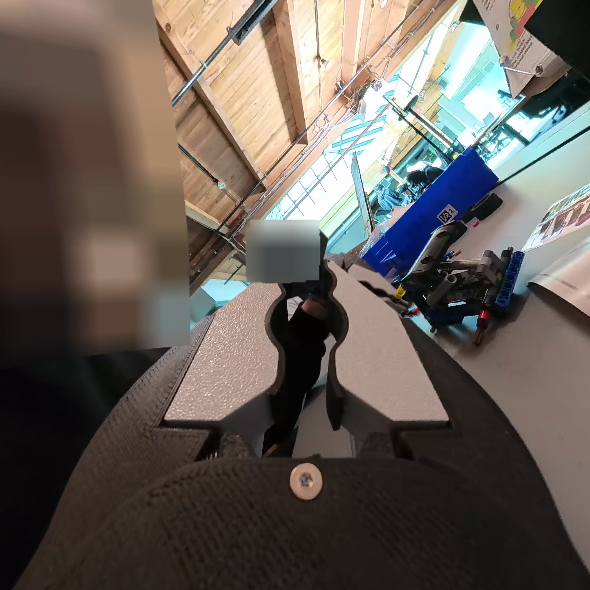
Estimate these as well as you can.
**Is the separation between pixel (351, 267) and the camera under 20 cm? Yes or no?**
no

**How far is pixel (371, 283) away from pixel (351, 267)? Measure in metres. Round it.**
0.05 m

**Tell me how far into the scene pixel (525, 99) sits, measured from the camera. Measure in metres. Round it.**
Estimated at 1.53 m.

